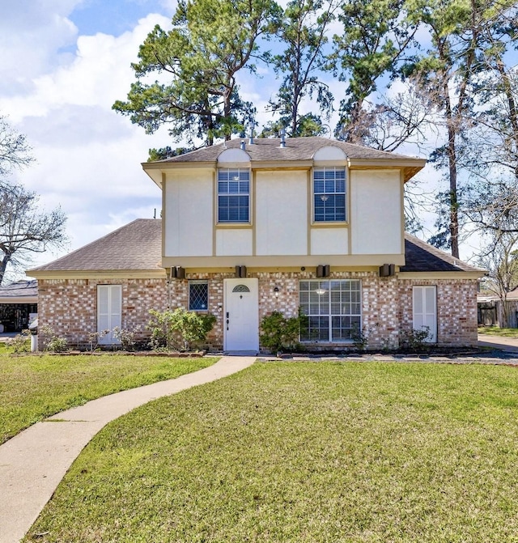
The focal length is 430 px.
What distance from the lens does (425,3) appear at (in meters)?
21.9

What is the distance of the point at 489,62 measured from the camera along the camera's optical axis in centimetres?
851

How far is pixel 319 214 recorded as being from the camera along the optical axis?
501 inches

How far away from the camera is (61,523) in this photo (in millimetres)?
3371

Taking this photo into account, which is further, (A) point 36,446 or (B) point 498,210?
(B) point 498,210

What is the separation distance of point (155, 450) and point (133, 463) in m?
0.38

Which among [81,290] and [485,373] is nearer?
[485,373]

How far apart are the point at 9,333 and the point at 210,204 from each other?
1702 centimetres

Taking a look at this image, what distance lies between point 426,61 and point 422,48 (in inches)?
89.2

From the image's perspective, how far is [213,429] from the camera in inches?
217

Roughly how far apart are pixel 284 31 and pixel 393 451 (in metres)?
24.7

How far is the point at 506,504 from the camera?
3.62m

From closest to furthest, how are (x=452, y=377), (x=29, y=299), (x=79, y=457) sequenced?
(x=79, y=457), (x=452, y=377), (x=29, y=299)

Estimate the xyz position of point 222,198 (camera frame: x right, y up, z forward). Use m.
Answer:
(-1.09, 2.16, 12.74)

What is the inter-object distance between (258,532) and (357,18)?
27027mm

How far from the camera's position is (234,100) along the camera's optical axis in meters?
24.4

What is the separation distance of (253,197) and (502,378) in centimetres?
777

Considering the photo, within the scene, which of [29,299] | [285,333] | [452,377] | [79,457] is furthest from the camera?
[29,299]

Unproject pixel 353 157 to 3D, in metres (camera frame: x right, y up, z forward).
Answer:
(2.74, 3.32, 12.49)

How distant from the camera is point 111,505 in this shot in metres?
3.65

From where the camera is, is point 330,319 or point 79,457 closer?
point 79,457

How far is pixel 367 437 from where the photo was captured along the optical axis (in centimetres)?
519

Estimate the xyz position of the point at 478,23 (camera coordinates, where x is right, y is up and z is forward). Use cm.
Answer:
(435, 491, 851)
